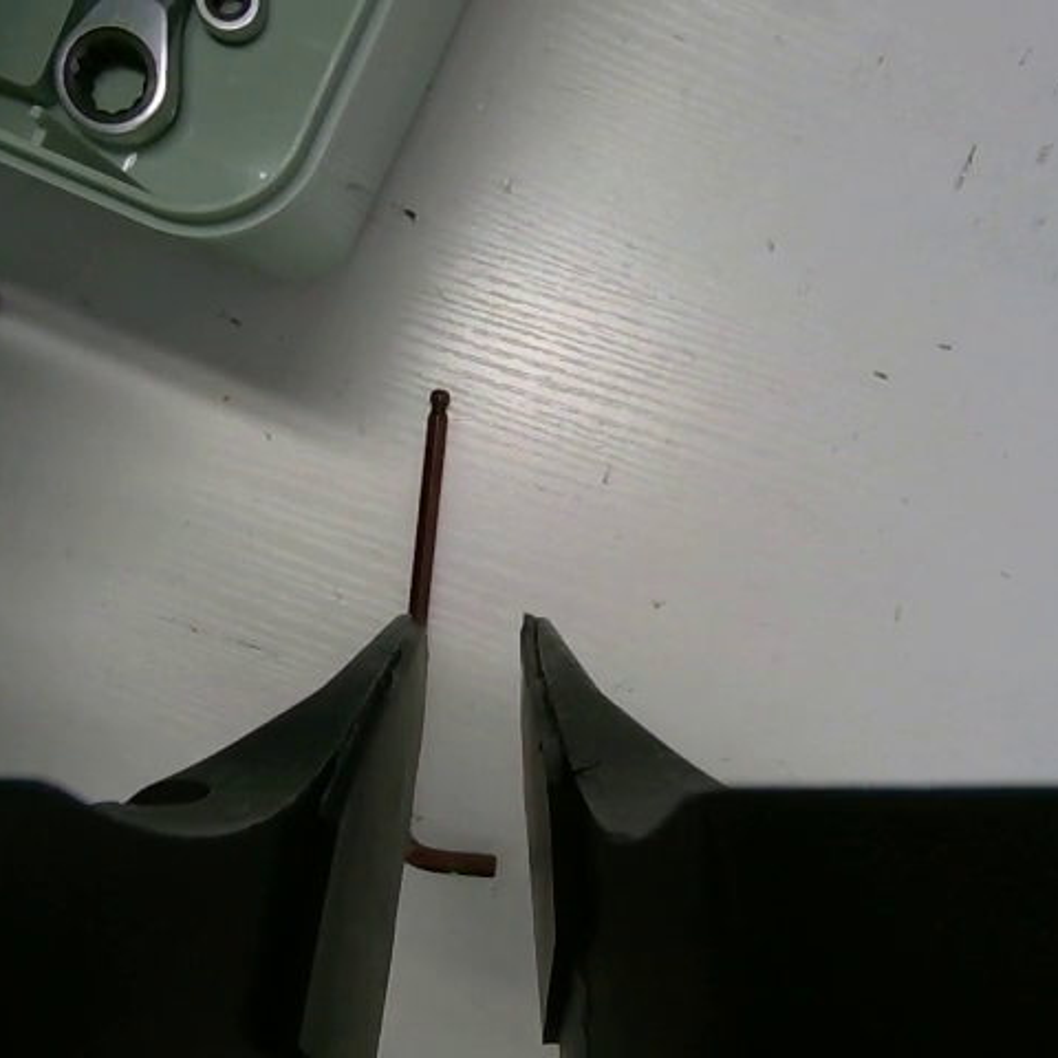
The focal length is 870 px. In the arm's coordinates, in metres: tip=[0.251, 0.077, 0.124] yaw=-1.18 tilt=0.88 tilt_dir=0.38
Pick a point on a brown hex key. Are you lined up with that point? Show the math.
Brown hex key: pixel (435, 860)
Spot straight below the gripper: (478, 595)
Gap right in the image ≈ -0.012 m
Gap up in the image ≈ -0.082 m
Image right, in the arm's axes = (cos(yaw), sin(yaw)) = (cos(-1.18), sin(-1.18)) = (0.381, -0.925)
Image up, in the arm's axes = (-sin(yaw), cos(yaw)) = (0.925, 0.381)
Move = gap right × image right + gap up × image up = -0.012 × (0.381, -0.925) + (-0.082) × (0.925, 0.381) = (-0.080, -0.020) m
Goal = tip + move = (0.251, 0.077) + (-0.080, -0.020) = (0.171, 0.057) m
Distance to move = √((-0.080)² + (-0.020)²) = 0.082 m
Lined up (within 0.02 m)? 0.082 ≥ 0.02, so no
